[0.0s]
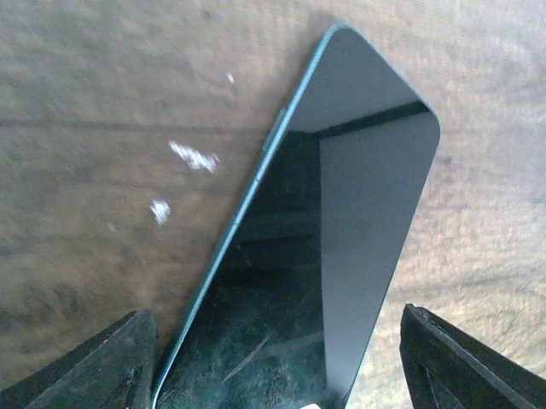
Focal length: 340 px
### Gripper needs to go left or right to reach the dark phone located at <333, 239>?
right

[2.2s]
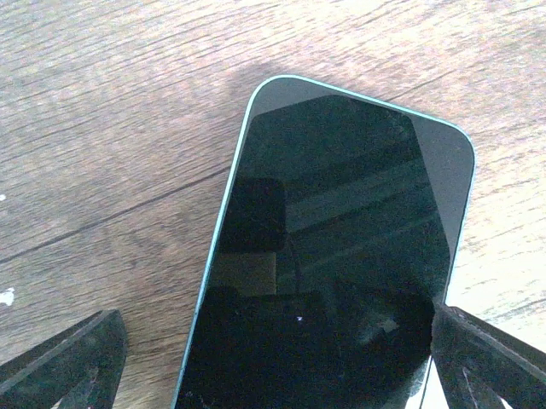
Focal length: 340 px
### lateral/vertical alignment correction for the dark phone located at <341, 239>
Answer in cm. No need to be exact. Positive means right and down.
(2, -2)

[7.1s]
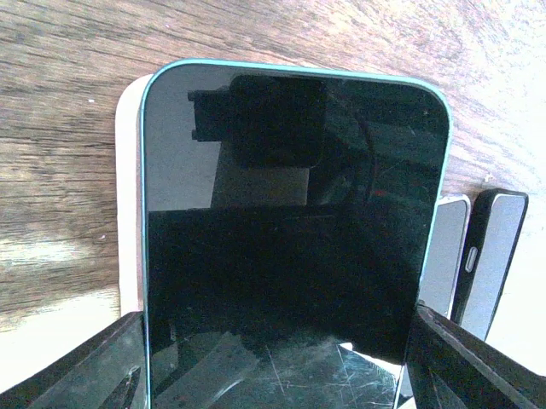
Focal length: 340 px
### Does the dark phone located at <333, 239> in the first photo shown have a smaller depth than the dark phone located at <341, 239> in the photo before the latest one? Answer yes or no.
no

